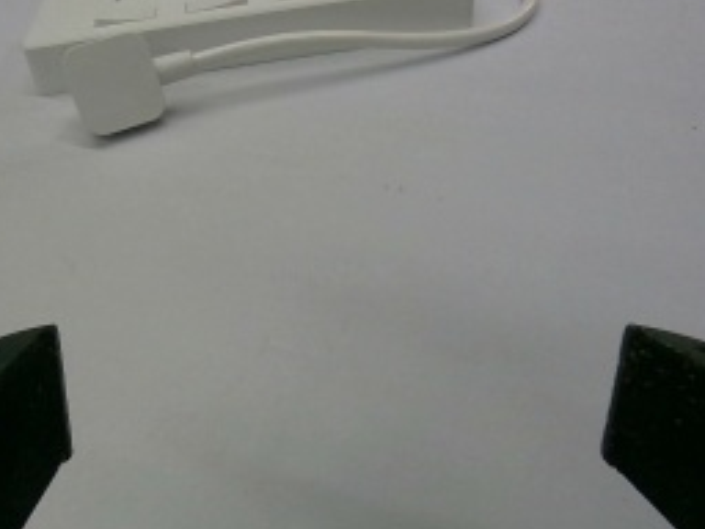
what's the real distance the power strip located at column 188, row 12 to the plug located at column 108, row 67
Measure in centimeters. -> About 6.1 centimeters apart.
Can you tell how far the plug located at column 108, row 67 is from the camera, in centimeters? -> Close to 24.4 centimeters.
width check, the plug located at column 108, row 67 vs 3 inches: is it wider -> No
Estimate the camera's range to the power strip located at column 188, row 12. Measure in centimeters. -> Roughly 28.1 centimeters.
